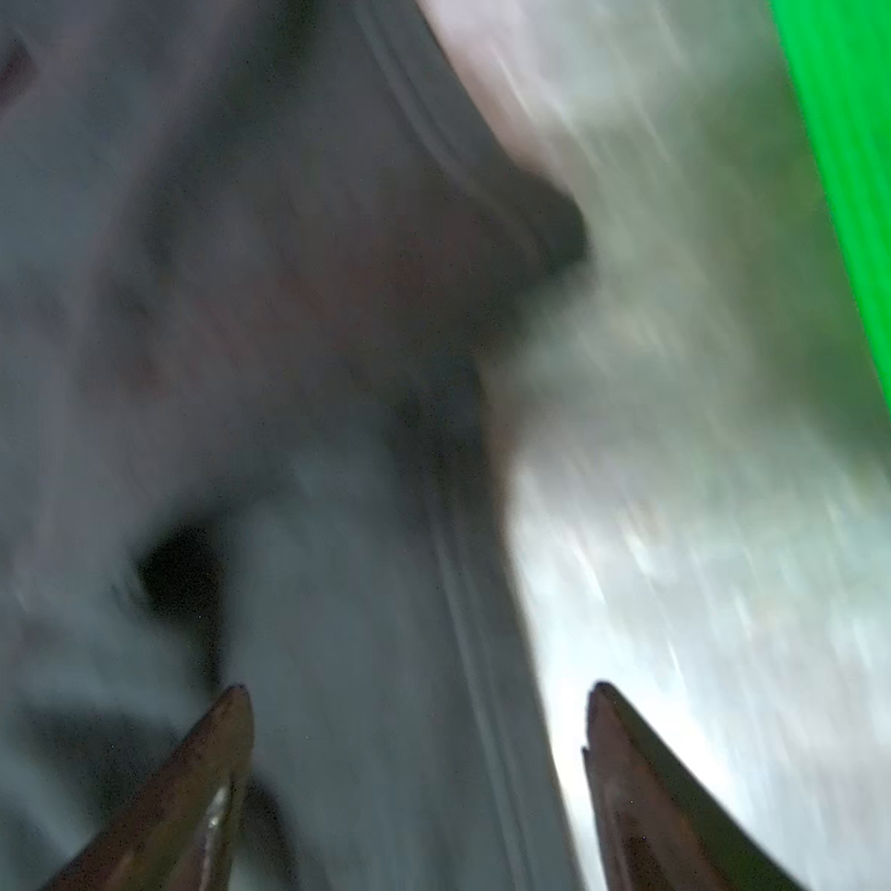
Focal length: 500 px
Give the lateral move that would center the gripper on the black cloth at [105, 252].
10.6 cm left
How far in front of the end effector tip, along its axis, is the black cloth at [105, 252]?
12.6 cm
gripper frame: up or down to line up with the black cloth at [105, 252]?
up
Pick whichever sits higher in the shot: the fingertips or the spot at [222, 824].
the fingertips
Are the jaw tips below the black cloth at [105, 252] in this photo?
yes
